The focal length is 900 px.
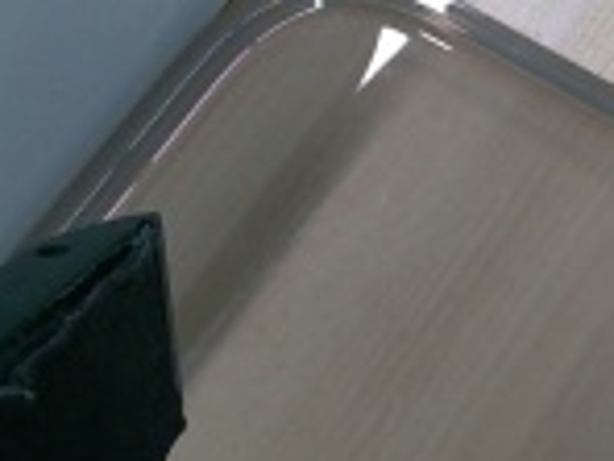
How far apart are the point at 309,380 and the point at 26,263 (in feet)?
0.286

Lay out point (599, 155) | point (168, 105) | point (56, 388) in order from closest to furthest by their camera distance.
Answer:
point (56, 388) → point (599, 155) → point (168, 105)

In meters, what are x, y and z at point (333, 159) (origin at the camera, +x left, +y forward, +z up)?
(-0.006, 0.178, 0.014)

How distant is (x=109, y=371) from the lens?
83mm

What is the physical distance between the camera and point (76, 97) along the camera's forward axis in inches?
6.73

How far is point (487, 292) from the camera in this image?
0.530ft

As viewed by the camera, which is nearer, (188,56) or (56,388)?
(56,388)

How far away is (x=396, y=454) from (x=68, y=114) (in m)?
0.083

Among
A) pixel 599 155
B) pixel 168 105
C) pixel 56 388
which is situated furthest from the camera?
pixel 168 105

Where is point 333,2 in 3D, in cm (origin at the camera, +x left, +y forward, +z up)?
(-0.6, 18.9, 4.7)

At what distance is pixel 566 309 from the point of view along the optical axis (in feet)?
0.514

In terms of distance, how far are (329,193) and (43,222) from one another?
0.053 metres

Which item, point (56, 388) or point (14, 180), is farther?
point (14, 180)

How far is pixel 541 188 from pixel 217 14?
7.6cm

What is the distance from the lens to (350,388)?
16.3cm

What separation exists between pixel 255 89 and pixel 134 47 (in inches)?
0.94

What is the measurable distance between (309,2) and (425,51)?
27 mm

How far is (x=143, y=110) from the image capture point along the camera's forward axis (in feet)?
0.614

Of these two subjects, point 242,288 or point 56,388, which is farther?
point 242,288

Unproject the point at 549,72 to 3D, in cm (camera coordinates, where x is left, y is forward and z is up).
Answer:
(-4.7, 17.2, 3.1)

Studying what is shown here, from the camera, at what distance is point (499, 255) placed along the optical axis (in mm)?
163

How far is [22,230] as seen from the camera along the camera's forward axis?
181 millimetres

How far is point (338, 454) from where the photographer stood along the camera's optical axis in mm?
160
